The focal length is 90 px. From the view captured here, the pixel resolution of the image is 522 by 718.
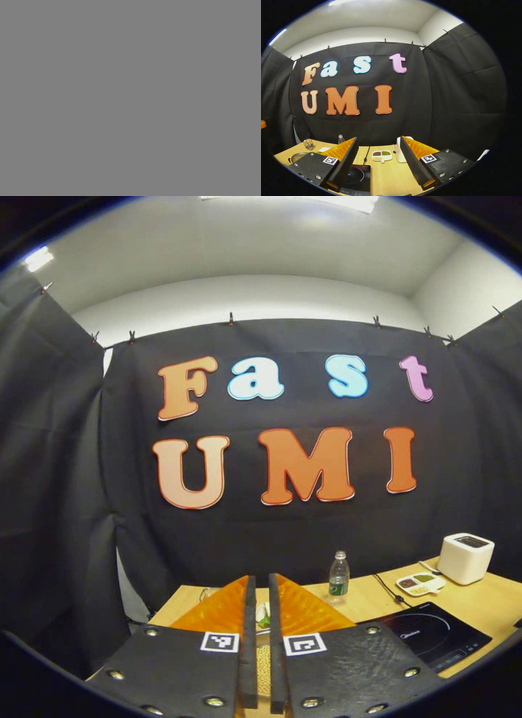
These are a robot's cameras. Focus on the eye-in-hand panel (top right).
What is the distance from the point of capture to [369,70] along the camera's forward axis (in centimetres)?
82.6

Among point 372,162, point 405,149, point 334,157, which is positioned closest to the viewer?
point 334,157

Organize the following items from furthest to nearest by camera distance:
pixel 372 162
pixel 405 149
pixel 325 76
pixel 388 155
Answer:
pixel 325 76 > pixel 388 155 > pixel 372 162 > pixel 405 149

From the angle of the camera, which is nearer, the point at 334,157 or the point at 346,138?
the point at 334,157

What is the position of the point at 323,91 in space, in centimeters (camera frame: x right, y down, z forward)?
(-70.4, -9.0, 70.5)

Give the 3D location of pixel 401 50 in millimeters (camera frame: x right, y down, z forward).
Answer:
(145, -662, 928)

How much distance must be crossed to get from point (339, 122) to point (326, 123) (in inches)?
6.63

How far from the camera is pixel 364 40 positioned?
3.082 feet

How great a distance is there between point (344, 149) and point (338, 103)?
2.577 ft

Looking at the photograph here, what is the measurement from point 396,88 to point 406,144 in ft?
2.53

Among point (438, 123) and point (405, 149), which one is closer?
point (405, 149)

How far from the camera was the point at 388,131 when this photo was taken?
2.719 ft

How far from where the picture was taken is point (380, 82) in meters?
0.84

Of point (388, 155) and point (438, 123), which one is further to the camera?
point (438, 123)

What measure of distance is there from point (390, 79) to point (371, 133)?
2.123 ft

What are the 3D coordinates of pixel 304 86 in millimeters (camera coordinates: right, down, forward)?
(-1048, -185, 641)

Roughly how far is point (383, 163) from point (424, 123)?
629mm

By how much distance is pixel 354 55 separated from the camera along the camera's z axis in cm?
81.1

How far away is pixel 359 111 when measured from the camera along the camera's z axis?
784mm

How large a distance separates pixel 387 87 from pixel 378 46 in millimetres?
606

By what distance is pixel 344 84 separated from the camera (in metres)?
0.76

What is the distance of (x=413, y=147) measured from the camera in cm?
10.8

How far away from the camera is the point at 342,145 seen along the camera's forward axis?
9.8 centimetres
